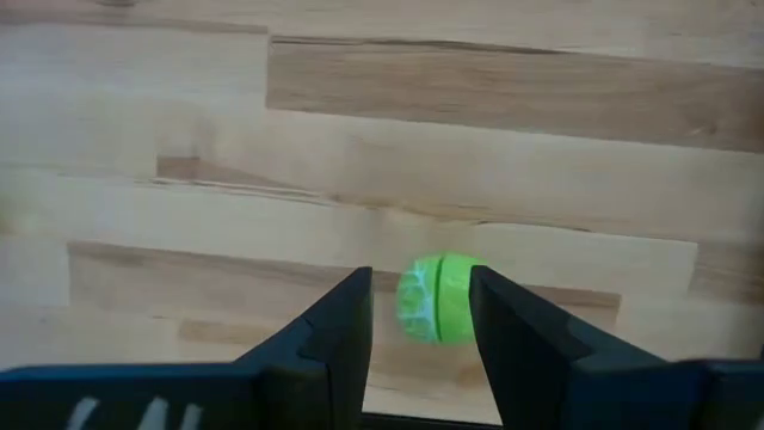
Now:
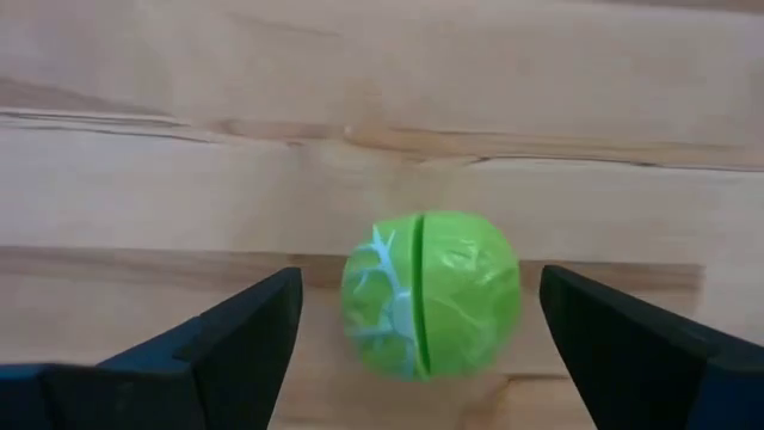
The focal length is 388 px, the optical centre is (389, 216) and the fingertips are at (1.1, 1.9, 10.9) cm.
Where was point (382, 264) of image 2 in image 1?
[419, 283]
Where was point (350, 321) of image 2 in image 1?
[400, 310]
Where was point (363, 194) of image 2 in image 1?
[411, 239]
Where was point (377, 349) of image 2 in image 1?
[413, 325]
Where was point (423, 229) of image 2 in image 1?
[442, 264]
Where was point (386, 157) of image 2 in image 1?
[425, 218]
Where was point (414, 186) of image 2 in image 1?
[441, 237]
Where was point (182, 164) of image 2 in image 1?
[310, 216]
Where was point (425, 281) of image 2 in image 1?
[440, 292]
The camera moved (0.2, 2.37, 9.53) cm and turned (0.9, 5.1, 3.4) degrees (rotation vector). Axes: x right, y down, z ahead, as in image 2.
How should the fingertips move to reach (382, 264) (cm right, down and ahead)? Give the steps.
Same point in image 1: (419, 283)
Lens distortion: small
Without the rotation = (419, 283) rotated by (-0.9, -5.1, -3.4) degrees = (389, 288)
Shift in y = 288 - 264 = 24 px
Pixels from centre = 288 - 216 = 72 px
Depth = (focal length * move down - pixels from centre * move ahead) / shift = (388 * 2.37 - 72 * 9.53) / 24 = (919.56 - 686.16) / 24 = 233.4 / 24 = 9.7 cm
Right of the camera = (x - centre x) * depth / focal length = (382 - 389) * 9.7 / 388 = -0.2 cm
Down from the camera = (y - centre y) * depth / focal length = (264 - 216) * 9.7 / 388 = 1.2 cm
Offset = (right, down, depth) - fingertips = (-0.2, 1.2, 9.7) - (1.1, 1.9, 10.9) = (-1.3, -0.7, -1.2) cm
Between the fingers? maybe
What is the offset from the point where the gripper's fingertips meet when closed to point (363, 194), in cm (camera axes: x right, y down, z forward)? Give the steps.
Same point in image 1: (411, 239)
Lens distortion: small
Without the rotation = (411, 239) rotated by (-0.9, -5.1, -3.4) degrees = (378, 245)
Shift in y = 245 - 194 = 51 px
Pixels from centre = 245 - 216 = 29 px
Depth = (focal length * move down - pixels from centre * move ahead) / shift = (388 * 2.37 - 29 * 9.53) / 51 = (919.56 - 276.37) / 51 = 643.19 / 51 = 12.6 cm
Right of the camera = (x - centre x) * depth / focal length = (363 - 389) * 12.6 / 388 = -0.8 cm
Down from the camera = (y - centre y) * depth / focal length = (194 - 216) * 12.6 / 388 = -0.7 cm
Offset = (right, down, depth) - fingertips = (-0.8, -0.7, 12.6) - (1.1, 1.9, 10.9) = (-1.9, -2.6, 1.7) cm
Between the fingers? no
